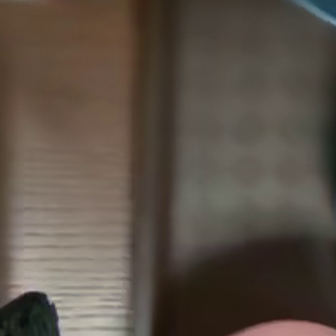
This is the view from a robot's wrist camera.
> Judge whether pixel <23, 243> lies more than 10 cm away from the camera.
yes
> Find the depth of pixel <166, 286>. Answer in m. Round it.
0.22 m, roughly.
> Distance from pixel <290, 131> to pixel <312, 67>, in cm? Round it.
Just about 3 cm.
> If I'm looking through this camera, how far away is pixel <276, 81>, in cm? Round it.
About 22 cm.
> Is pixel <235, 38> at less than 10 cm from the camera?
no
